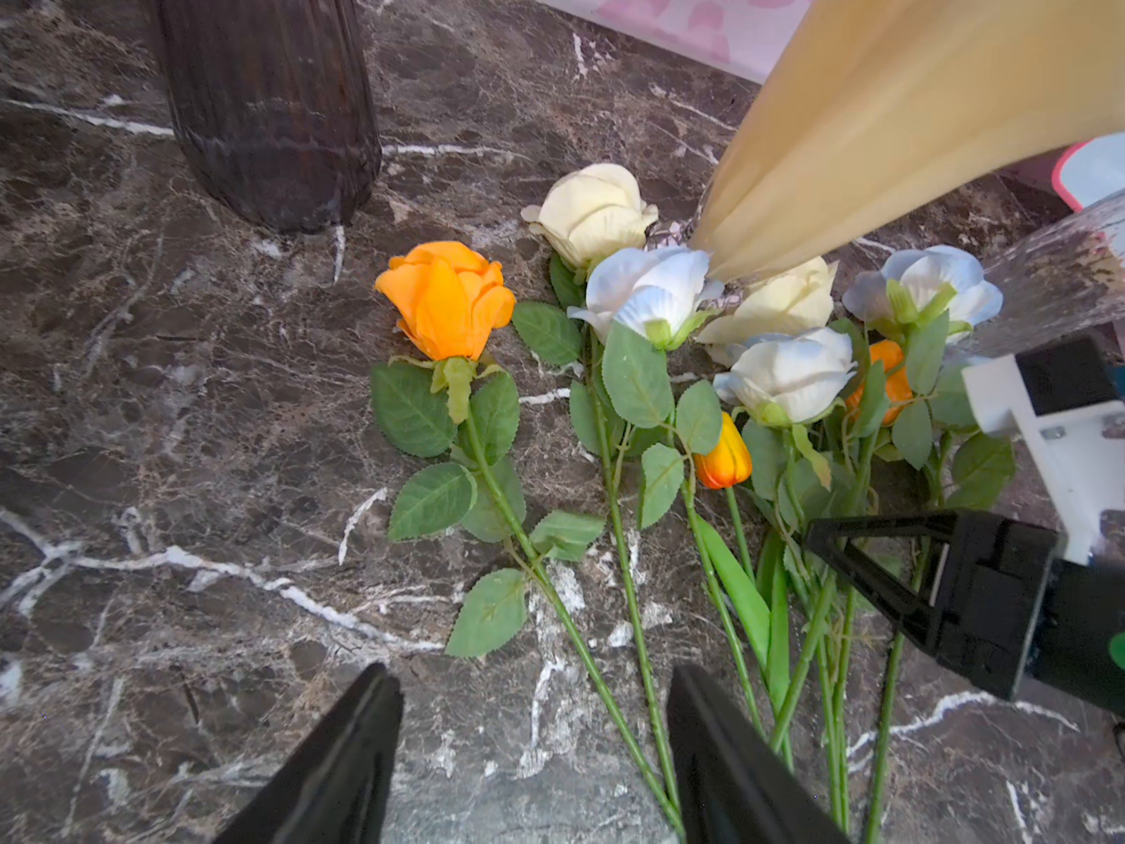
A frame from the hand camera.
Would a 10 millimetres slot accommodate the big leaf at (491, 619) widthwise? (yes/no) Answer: No
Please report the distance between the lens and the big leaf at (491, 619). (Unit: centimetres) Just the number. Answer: 25.7
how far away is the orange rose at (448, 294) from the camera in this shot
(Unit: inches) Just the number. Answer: 9.6
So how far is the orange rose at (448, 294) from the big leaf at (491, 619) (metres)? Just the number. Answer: 0.164
